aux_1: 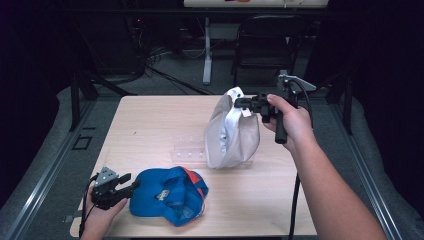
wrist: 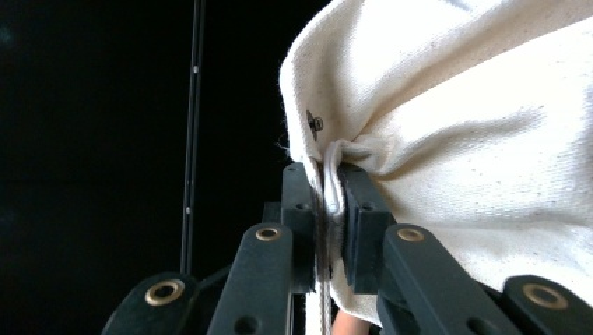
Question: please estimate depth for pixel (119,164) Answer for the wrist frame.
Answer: 111.7 centimeters

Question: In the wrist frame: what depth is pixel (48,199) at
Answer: 106.3 centimeters

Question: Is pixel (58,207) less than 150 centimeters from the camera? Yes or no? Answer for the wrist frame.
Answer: Yes

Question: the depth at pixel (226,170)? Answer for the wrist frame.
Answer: 123.9 centimeters

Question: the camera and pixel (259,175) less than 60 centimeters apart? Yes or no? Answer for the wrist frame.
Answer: No

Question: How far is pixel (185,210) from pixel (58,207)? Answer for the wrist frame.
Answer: 43.0 centimeters

